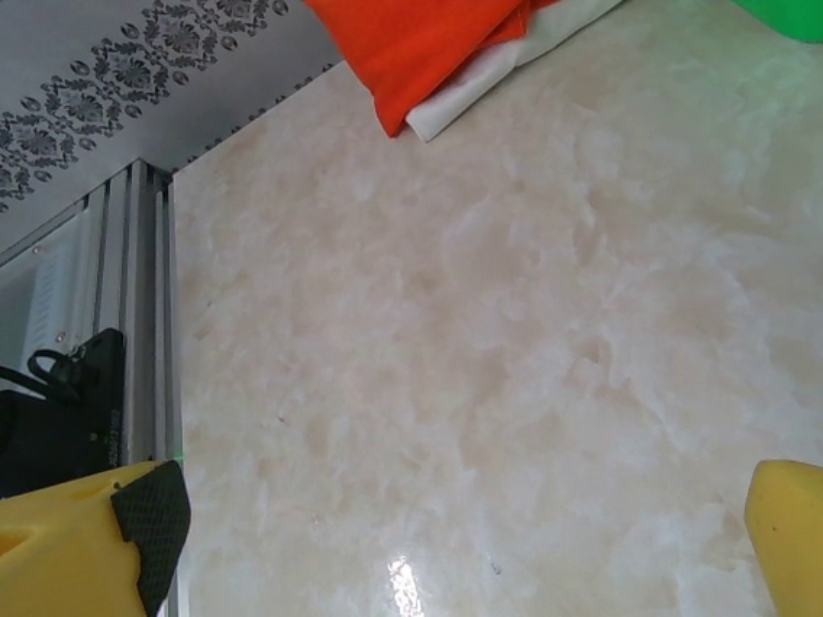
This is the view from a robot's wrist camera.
gripper approach distance the white t-shirt at (513, 55): 34.7 cm
side shift to align with the white t-shirt at (513, 55): 3.5 cm to the right
